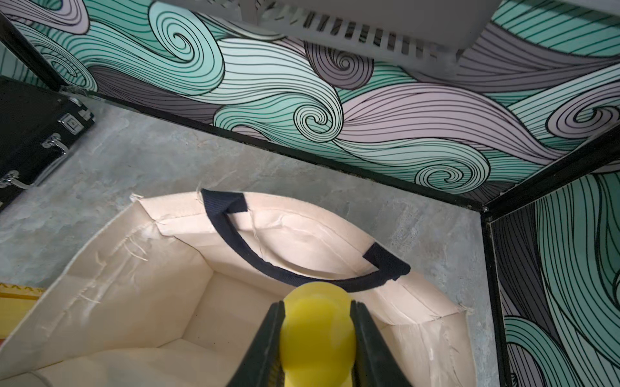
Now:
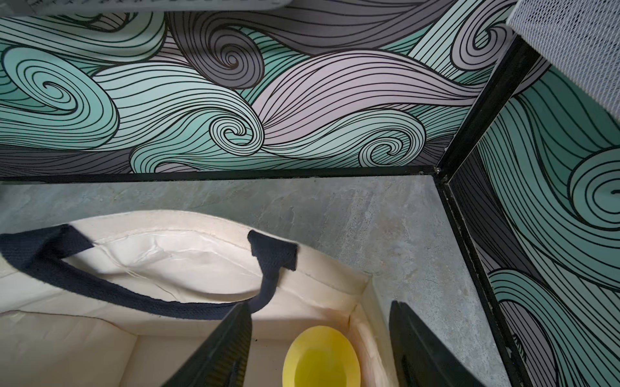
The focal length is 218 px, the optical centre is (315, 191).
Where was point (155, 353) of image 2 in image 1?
[227, 289]
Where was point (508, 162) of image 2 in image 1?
[562, 231]
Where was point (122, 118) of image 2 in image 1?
[225, 80]
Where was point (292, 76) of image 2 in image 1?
[391, 92]
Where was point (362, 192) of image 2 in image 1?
[412, 208]
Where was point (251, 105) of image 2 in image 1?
[342, 104]
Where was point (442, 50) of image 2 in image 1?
[542, 112]
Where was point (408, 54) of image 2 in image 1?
[508, 106]
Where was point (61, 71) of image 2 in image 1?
[194, 29]
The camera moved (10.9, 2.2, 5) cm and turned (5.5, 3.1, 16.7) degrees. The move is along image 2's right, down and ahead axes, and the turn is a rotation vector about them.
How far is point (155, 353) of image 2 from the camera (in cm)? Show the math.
In image 1: (227, 289)
Lens distortion: small, but non-square pixels can throw off triangulation
Depth by eye ≈ 30.4 cm
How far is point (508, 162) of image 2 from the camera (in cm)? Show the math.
In image 1: (562, 231)
Lens distortion: small
Corrected for the turn = (562, 231) rotated by (-5.5, -3.1, -16.7) degrees = (542, 182)
Disparity in x = 542 - 508 = 34 px
Pixels from centre = 542 - 315 = 227 px
Depth = (focal length × move right - pixels from centre × move ahead) / disparity = (218 × 10.9 - 227 × 5) / 34 = (2376.2 - 1135) / 34 = 1241.2 / 34 = 36.5 cm
